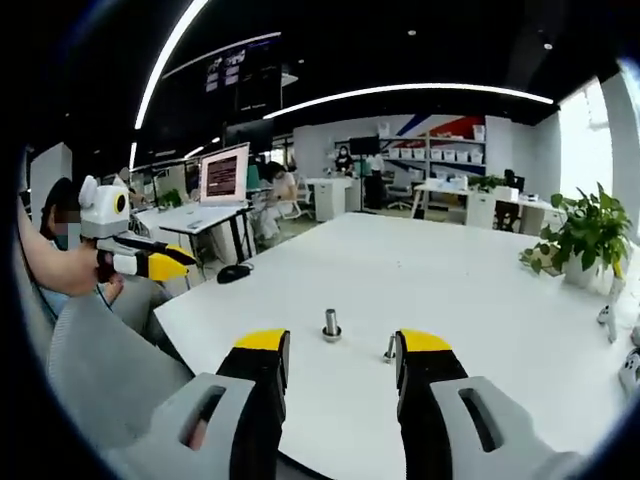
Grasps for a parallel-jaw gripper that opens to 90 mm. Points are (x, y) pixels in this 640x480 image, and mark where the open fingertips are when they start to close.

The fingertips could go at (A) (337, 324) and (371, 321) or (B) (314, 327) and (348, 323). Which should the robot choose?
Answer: B

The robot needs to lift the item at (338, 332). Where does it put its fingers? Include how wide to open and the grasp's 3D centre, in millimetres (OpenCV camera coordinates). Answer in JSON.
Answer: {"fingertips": [[315, 323], [348, 325]], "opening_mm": 60, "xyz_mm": [-8, 157, 359]}

